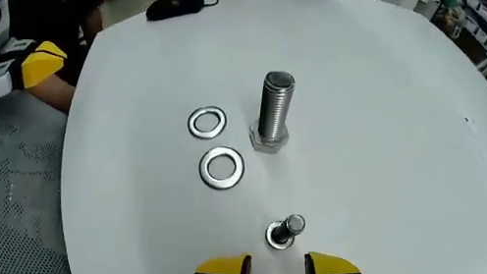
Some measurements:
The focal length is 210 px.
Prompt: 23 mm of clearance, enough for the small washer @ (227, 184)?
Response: no

